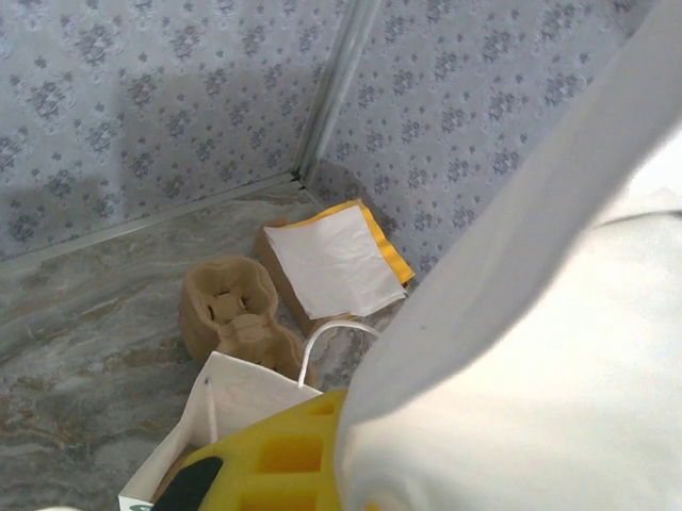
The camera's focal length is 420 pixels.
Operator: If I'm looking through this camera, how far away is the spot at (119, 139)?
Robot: 59.9 cm
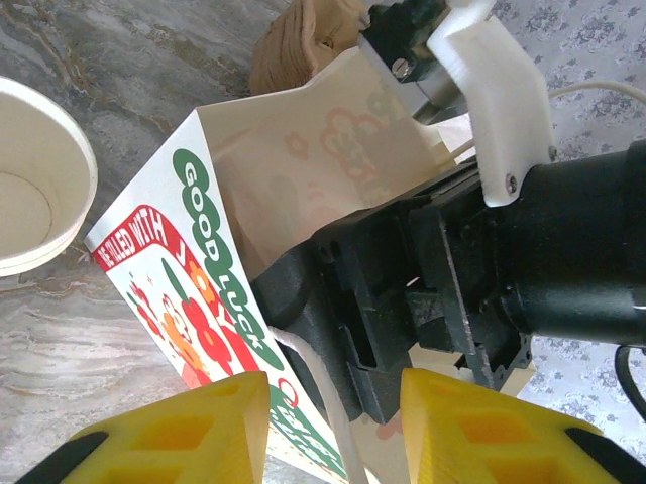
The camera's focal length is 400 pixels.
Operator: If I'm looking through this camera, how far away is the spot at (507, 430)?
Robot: 6.9 cm
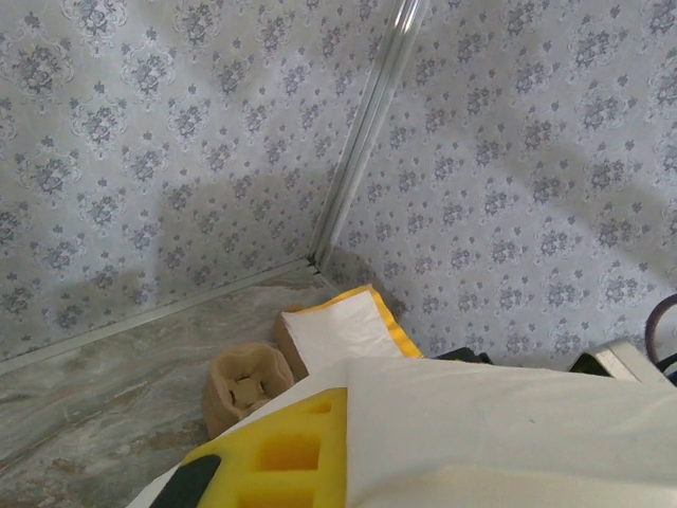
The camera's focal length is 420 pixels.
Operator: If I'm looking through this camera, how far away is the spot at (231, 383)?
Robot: 58.1 cm
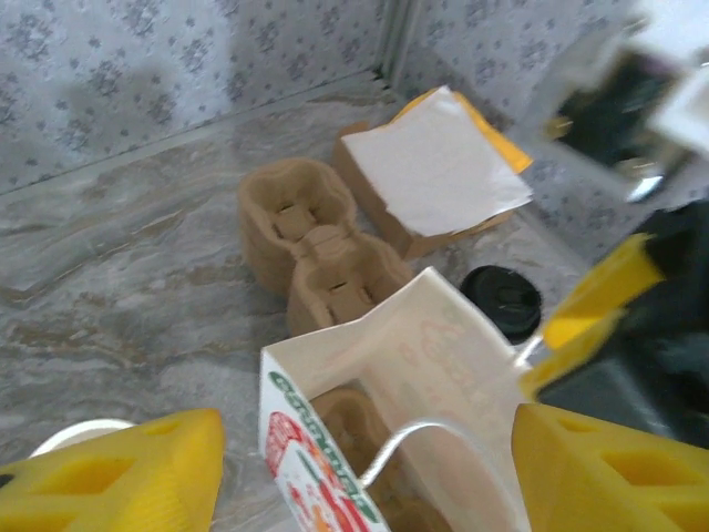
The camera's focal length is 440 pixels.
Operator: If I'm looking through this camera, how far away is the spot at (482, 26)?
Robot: 67.0 cm
